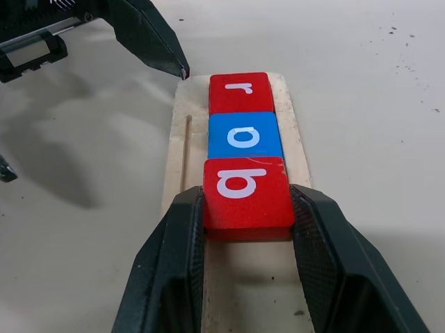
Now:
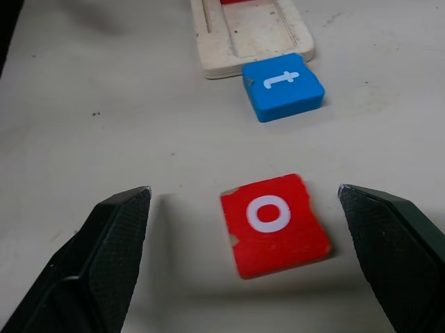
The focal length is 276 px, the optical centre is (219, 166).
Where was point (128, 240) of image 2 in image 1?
on the gripper
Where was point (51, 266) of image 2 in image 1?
on the gripper
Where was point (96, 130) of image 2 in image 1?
out of view
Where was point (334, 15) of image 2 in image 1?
hidden
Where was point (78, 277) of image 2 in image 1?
on the gripper
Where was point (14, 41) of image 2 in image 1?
out of view
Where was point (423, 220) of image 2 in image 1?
on the gripper
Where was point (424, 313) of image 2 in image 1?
on the gripper
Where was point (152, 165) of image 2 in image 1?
out of view
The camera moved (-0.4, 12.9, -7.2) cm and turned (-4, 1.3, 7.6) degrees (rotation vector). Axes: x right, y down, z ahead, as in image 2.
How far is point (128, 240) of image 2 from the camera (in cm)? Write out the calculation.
Same point in image 1: it moves with the camera, so can't triangulate
Depth ≈ 7.7 cm
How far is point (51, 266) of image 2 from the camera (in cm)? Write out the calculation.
Same point in image 1: it moves with the camera, so can't triangulate
Depth ≈ 5.9 cm
